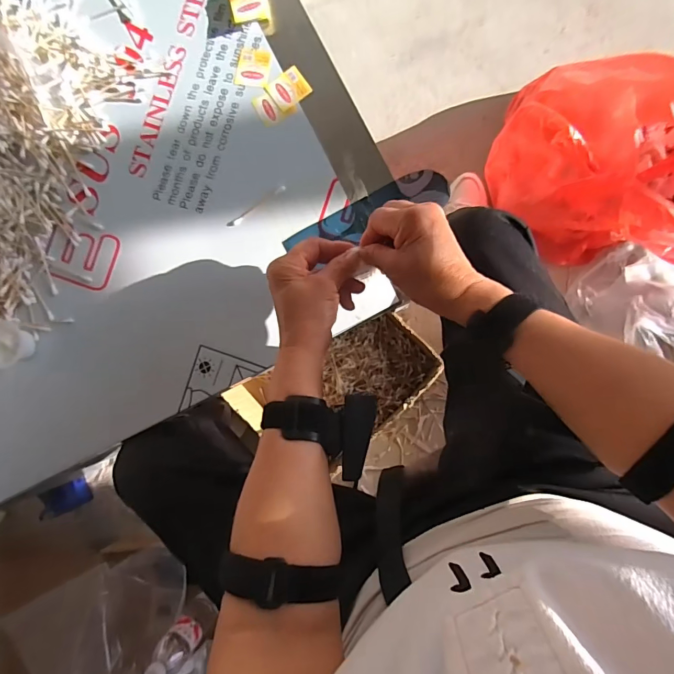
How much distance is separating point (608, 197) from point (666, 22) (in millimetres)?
606

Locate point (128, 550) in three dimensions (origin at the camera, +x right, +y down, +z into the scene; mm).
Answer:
(-446, 456, 873)

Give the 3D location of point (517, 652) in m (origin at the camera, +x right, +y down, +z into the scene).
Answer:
(0.071, 0.124, 0.161)

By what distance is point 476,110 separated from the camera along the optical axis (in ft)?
2.985

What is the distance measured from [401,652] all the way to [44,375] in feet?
1.646

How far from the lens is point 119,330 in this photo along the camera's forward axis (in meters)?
0.495

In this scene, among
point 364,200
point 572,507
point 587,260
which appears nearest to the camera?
point 572,507

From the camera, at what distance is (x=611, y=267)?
2.589ft

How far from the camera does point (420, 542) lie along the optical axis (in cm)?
32.6

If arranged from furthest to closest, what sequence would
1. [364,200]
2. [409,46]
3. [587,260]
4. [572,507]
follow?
[409,46] > [587,260] > [364,200] > [572,507]

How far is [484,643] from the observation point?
17.1 centimetres

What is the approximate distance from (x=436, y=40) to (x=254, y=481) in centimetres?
102.8

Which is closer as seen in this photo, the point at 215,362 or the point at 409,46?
the point at 215,362

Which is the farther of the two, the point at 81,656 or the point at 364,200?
the point at 81,656

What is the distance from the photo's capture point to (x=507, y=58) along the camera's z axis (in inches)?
35.80

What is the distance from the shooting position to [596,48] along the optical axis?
0.904 m

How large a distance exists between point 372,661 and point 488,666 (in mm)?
58

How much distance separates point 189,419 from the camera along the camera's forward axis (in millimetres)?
516

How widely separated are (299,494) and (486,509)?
0.153 meters

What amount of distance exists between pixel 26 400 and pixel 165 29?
19.03 inches

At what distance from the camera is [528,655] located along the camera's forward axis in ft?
0.516

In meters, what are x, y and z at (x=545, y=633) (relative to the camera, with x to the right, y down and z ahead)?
(0.082, 0.117, 0.161)

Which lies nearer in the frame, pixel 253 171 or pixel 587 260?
pixel 253 171
